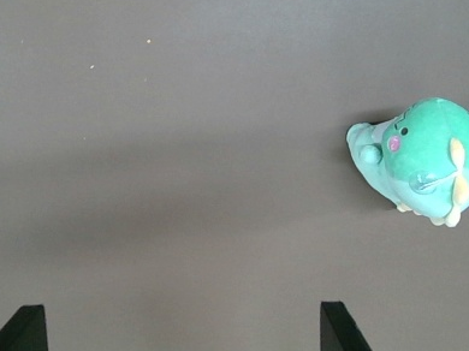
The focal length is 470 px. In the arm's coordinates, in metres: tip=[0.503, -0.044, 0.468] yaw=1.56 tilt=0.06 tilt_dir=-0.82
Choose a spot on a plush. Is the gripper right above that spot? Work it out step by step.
Plush: pixel (426, 159)
Where the gripper would land: (218, 131)
Gap right in the image ~ 0.209 m
Gap up in the image ~ -0.007 m
Image right, in the arm's axes = (cos(yaw), sin(yaw)) = (cos(1.56), sin(1.56)) = (0.011, 1.000)
Image up, in the arm's axes = (-sin(yaw), cos(yaw)) = (-1.000, 0.011)
Move = gap right * image right + gap up * image up = 0.209 * (0.011, 1.000) + (-0.007) * (-1.000, 0.011) = (0.009, 0.209) m
Target = tip + move = (0.503, -0.044) + (0.009, 0.209) = (0.512, 0.165) m
Length of the move = sqrt(0.009**2 + 0.209**2) = 0.209 m
Lined up (within 0.02 m)? 0.209 >= 0.02, so no
